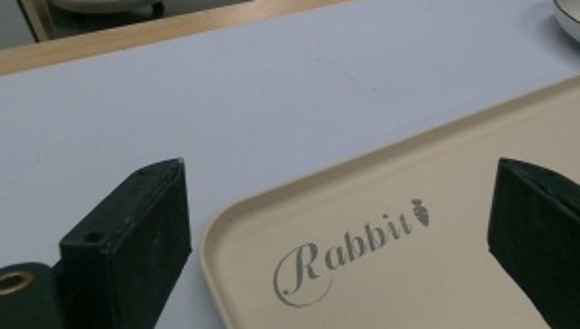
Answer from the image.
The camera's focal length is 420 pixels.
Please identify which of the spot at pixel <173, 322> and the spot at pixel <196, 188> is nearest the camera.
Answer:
The spot at pixel <173, 322>
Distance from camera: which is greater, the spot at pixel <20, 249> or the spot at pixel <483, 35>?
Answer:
The spot at pixel <483, 35>
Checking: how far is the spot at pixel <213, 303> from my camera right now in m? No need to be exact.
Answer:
Approximately 0.20 metres
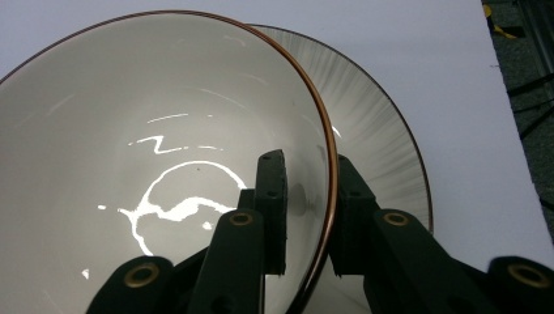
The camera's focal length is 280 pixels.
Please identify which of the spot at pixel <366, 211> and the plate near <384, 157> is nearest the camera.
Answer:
The spot at pixel <366, 211>
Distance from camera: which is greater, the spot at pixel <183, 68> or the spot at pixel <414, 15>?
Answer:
The spot at pixel <414, 15>
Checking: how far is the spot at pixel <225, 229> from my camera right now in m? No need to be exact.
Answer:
Approximately 0.06 metres
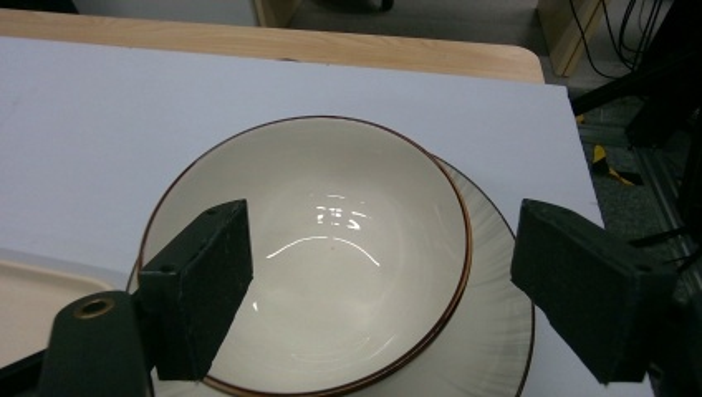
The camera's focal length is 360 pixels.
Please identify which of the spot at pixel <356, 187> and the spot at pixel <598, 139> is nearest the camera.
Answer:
The spot at pixel <356, 187>
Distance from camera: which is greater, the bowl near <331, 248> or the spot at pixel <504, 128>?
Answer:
The spot at pixel <504, 128>
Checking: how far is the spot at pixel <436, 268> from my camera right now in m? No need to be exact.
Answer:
Approximately 0.17 metres
